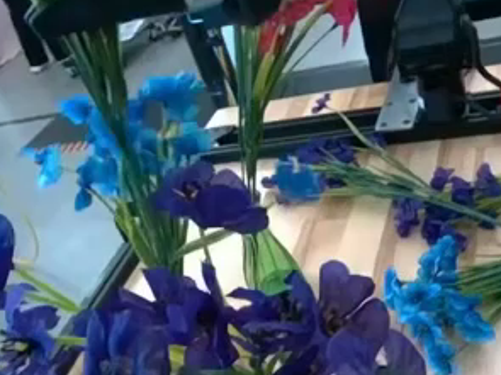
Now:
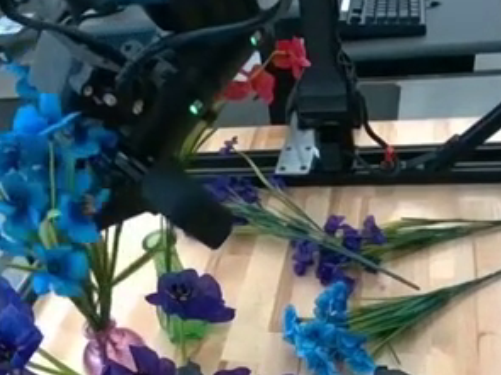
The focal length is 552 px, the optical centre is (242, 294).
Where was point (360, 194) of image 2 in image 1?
[475, 144]
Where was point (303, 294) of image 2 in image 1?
[406, 255]
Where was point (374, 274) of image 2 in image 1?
[491, 229]
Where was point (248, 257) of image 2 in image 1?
[345, 220]
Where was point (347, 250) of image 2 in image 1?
[458, 205]
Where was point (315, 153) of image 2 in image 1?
[419, 104]
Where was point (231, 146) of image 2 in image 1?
[324, 104]
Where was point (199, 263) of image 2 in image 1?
[292, 231]
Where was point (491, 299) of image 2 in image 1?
out of view
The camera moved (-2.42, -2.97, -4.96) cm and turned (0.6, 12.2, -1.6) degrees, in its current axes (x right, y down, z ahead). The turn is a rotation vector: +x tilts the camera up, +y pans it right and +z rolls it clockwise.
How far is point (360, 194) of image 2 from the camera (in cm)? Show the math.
In image 1: (475, 144)
Lens distortion: small
Without the rotation = (475, 144) rotated by (-0.6, -12.2, 1.6) degrees = (349, 164)
Disparity in y = 164 - 194 = -30 px
Pixels from centre = 164 - 294 = -130 px
Depth = (focal length × move down - pixels from centre × move ahead) / disparity = (552 × (-2.97) - (-130) × (-4.96)) / (-30) = (-1639.44 - 644.8) / (-30) = -2284.24 / (-30) = 76.1 cm
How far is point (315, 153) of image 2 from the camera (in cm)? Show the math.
In image 1: (419, 104)
Lens distortion: small
Without the rotation = (419, 104) rotated by (-0.6, -12.2, 1.6) degrees = (300, 122)
Disparity in y = 122 - 153 = -31 px
Pixels from centre = 122 - 294 = -172 px
Depth = (focal length × move down - pixels from centre × move ahead) / disparity = (552 × (-2.97) - (-172) × (-4.96)) / (-31) = (-1639.44 - 853.12) / (-31) = -2492.56 / (-31) = 80.4 cm
